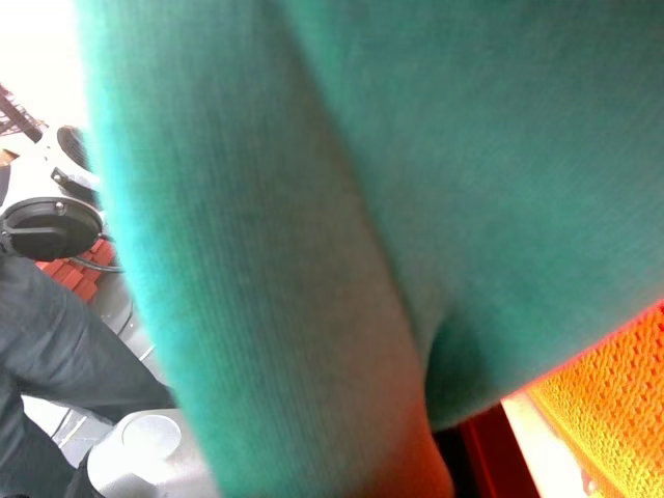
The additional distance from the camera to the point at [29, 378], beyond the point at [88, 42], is 0.64 m.
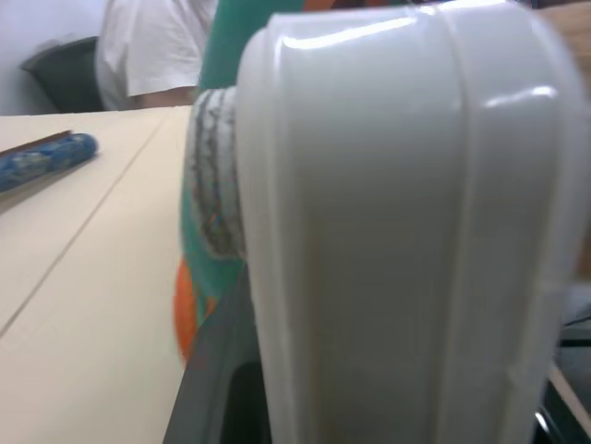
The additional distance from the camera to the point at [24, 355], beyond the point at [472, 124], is 0.21 m.
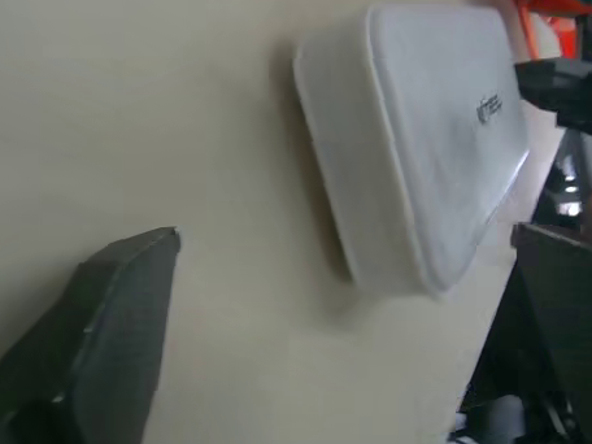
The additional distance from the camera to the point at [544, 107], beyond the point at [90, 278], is 0.28 m.
